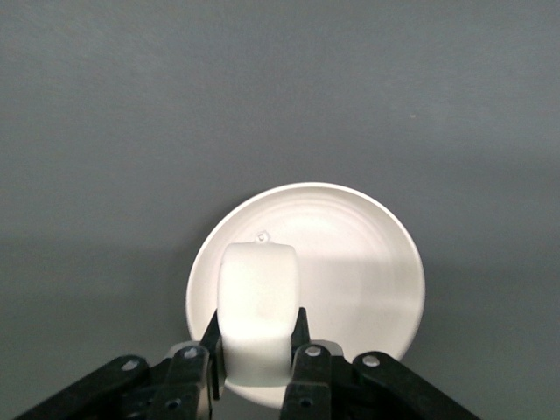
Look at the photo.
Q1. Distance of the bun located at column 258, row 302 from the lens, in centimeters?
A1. 13.4 cm

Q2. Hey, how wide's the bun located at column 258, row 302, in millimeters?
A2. 32 mm

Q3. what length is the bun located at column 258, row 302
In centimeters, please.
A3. 5.8 cm

